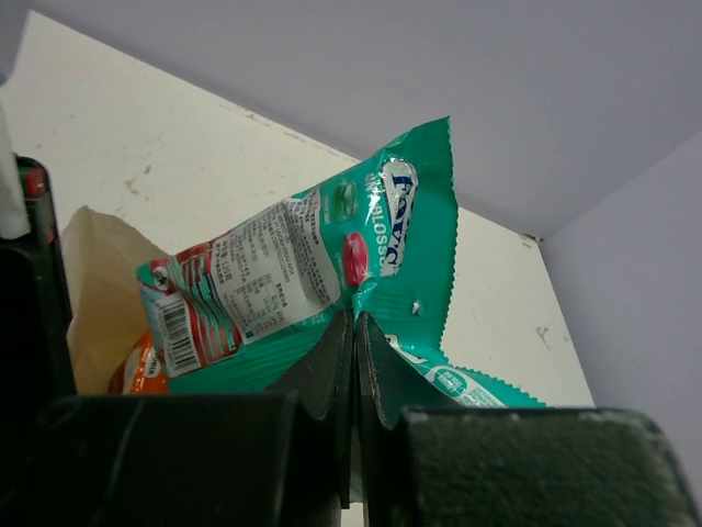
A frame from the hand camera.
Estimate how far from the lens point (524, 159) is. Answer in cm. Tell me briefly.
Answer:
Seen from the camera, point (524, 159) lies at a depth of 82.4 centimeters.
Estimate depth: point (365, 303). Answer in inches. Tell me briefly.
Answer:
The range from the camera to point (365, 303) is 5.9 inches.
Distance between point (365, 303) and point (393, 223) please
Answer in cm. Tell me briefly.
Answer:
Point (393, 223) lies at a distance from point (365, 303) of about 2.9 centimeters.
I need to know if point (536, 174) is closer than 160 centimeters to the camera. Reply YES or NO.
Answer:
YES
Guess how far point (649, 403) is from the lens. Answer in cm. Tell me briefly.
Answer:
The depth of point (649, 403) is 74.0 centimeters.
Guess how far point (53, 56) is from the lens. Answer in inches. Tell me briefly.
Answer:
The range from the camera to point (53, 56) is 21.1 inches.
